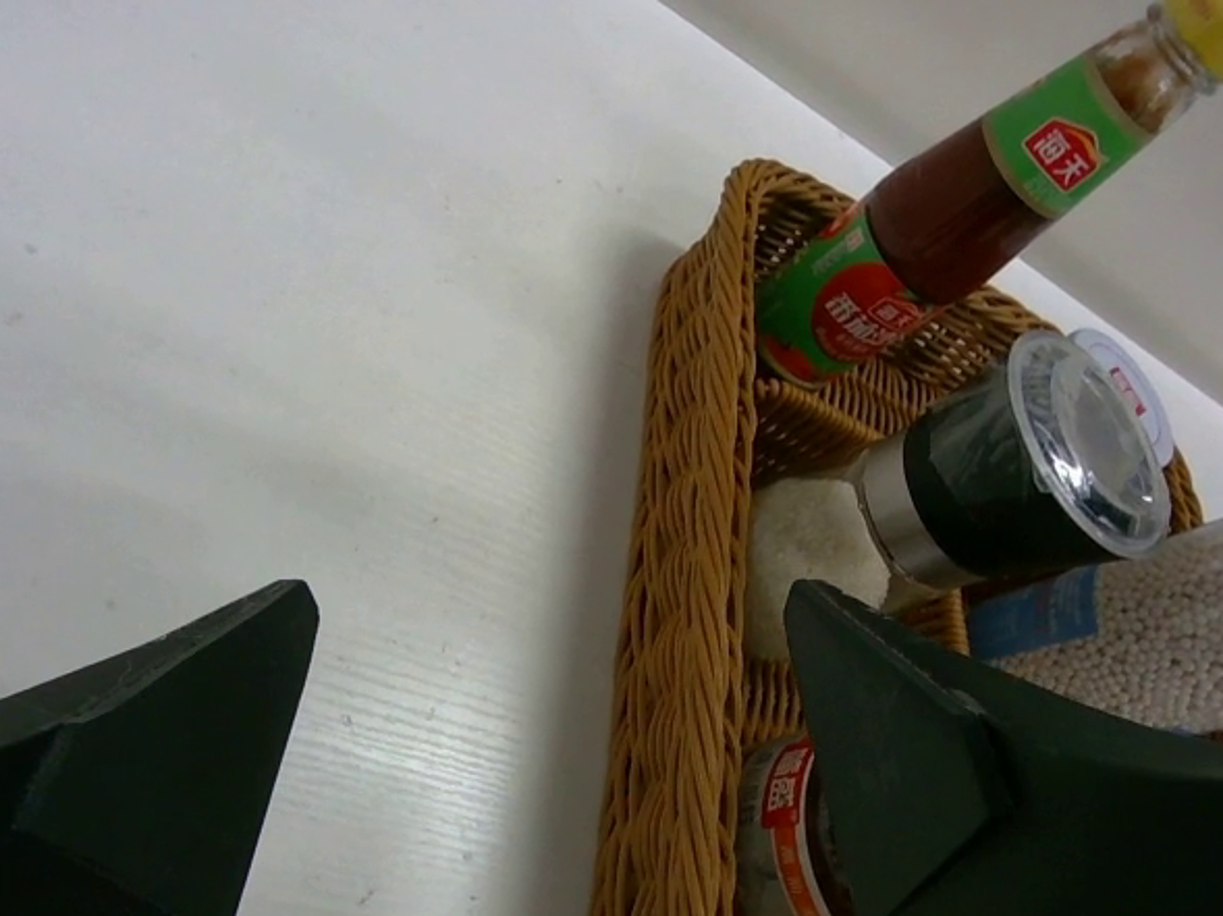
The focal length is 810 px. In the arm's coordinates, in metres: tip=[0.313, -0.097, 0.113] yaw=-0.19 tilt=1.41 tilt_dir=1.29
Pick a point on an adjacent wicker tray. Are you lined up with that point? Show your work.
Adjacent wicker tray: pixel (727, 430)
Going straight down, the gripper lands at: (376, 721)
Error right in the picture ≈ 0.082 m
Error up in the picture ≈ 0.087 m
Picture right, in the arm's axes = (cos(yaw), sin(yaw)) = (cos(-0.19), sin(-0.19)) = (0.982, -0.189)
Picture up, in the arm's axes = (-sin(yaw), cos(yaw)) = (0.189, 0.982)
Move = error right × picture right + error up × picture up = 0.082 × (0.982, -0.189) + 0.087 × (0.189, 0.982) = (0.097, 0.070) m
Target = tip + move = (0.313, -0.097) + (0.097, 0.070) = (0.410, -0.027) m
Distance to move = √(0.097² + 0.070²) = 0.120 m
Lined up (within 0.02 m)? 0.120 ≥ 0.02, so no
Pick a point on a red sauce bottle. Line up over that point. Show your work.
Red sauce bottle: pixel (958, 208)
Going straight down, the gripper lands at: (376, 721)
Error right in the picture ≈ 0.137 m
Error up in the picture ≈ 0.157 m
Picture right, in the arm's axes = (cos(yaw), sin(yaw)) = (cos(-0.19), sin(-0.19)) = (0.982, -0.189)
Picture up, in the arm's axes = (-sin(yaw), cos(yaw)) = (0.189, 0.982)
Move = error right × picture right + error up × picture up = 0.137 × (0.982, -0.189) + 0.157 × (0.189, 0.982) = (0.164, 0.128) m
Target = tip + move = (0.313, -0.097) + (0.164, 0.128) = (0.477, 0.031) m
Distance to move = √(0.164² + 0.128²) = 0.208 m
Already lined up (within 0.02 m)? 0.208 ≥ 0.02, so no
